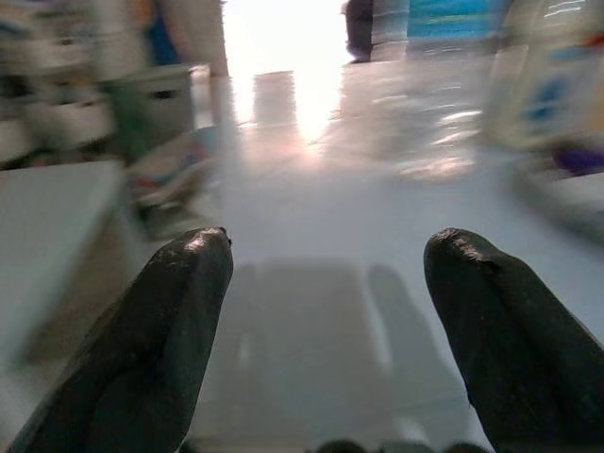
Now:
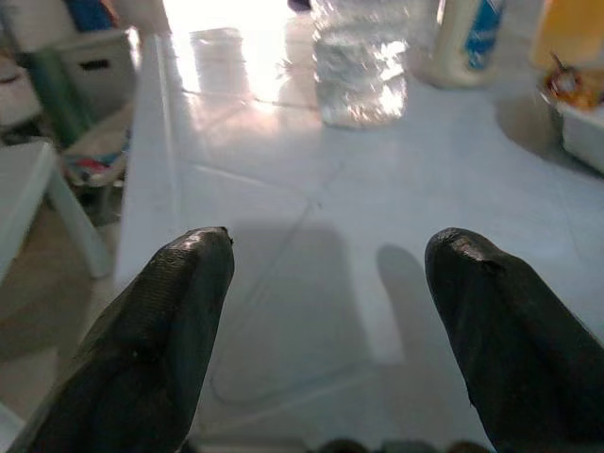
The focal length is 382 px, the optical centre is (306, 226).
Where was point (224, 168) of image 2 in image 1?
[269, 206]
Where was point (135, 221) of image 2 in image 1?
hidden
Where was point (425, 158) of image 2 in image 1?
[473, 215]
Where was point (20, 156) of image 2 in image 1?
[85, 172]
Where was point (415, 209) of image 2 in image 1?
hidden
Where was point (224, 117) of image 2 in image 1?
[274, 155]
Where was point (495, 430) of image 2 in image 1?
on the gripper
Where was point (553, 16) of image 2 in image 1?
out of view
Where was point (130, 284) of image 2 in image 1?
on the gripper
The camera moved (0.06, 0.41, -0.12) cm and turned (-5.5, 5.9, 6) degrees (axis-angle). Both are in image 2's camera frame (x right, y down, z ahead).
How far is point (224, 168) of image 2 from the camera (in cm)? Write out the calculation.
Match in image 1: (269, 206)
Lens distortion: small
With the camera's turn undone = (269, 206) rotated by (5.5, -5.9, -6) degrees = (224, 175)
Shift in y = 175 - 168 = 7 px, too small to triangulate
Depth by eye ≈ 22.5 cm
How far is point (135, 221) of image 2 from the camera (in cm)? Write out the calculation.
Match in image 1: hidden, so can't triangulate
Depth by eye ≈ 18.7 cm
